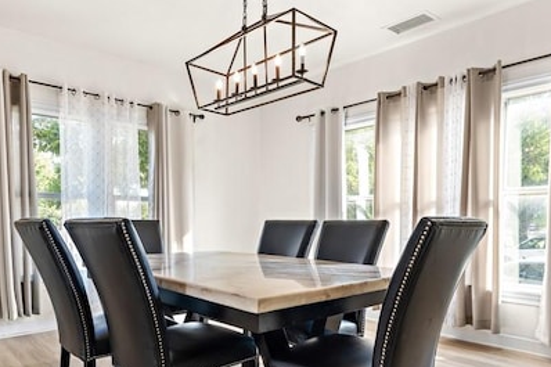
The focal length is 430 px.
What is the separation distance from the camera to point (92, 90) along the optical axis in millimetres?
4268

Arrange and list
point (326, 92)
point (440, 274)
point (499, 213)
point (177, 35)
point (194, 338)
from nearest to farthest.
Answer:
1. point (440, 274)
2. point (194, 338)
3. point (499, 213)
4. point (177, 35)
5. point (326, 92)

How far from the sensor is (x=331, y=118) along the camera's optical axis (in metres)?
4.67

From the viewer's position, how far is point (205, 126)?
16.9 feet

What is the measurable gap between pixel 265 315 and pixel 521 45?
3.10m

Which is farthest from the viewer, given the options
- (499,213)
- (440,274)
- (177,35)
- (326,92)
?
(326,92)

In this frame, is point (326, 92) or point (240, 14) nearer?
point (240, 14)

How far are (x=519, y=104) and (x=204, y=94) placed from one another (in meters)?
3.44

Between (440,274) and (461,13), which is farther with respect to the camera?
(461,13)

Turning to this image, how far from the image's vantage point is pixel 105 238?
1542mm

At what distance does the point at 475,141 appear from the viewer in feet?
11.1

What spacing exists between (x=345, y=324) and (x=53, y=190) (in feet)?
10.0

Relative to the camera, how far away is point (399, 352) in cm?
139

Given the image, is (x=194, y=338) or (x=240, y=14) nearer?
(x=194, y=338)

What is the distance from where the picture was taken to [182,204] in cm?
465

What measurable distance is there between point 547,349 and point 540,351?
0.05 metres

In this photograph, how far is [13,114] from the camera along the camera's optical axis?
3742 millimetres

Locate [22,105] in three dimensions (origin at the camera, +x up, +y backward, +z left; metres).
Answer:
(0.66, -3.68, 2.17)

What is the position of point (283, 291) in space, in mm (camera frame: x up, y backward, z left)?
(-375, -1452, -26)

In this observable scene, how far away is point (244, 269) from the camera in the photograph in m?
2.12

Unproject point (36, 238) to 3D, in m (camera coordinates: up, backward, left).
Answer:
(-0.26, -1.94, 1.10)

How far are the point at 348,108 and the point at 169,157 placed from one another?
1.98 metres

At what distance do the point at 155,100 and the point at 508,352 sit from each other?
4083 millimetres
